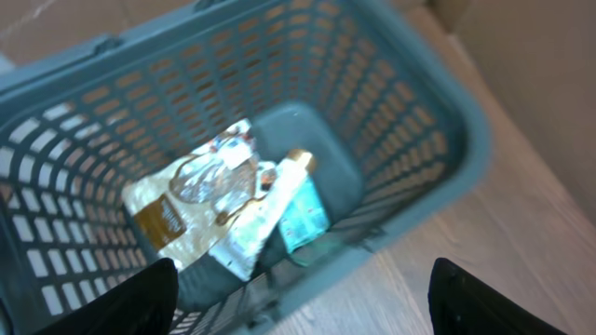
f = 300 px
Prompt: How far forward is the teal packet located at (x=303, y=222), measured from the fingertips along where the gripper points (centimetres)? Spell it out.
Response: thirty-one centimetres

